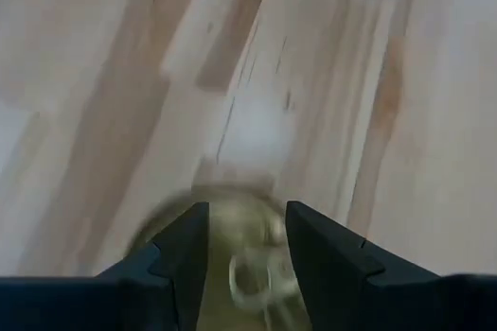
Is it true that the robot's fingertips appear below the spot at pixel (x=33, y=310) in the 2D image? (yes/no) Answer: no
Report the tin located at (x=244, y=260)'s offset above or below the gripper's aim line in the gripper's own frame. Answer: 1.8in down
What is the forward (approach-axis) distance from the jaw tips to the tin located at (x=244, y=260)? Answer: 1.4in
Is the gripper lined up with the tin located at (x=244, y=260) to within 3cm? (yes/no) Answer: no
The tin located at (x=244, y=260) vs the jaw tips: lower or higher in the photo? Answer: lower
